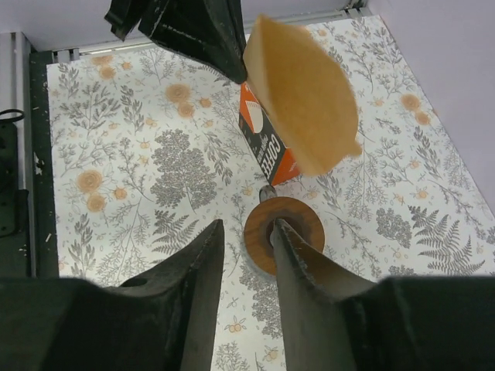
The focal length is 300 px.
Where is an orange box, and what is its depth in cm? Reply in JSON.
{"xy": [275, 160], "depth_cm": 43.8}
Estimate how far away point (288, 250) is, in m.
0.102
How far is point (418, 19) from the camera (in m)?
0.575
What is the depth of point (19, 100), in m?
0.532
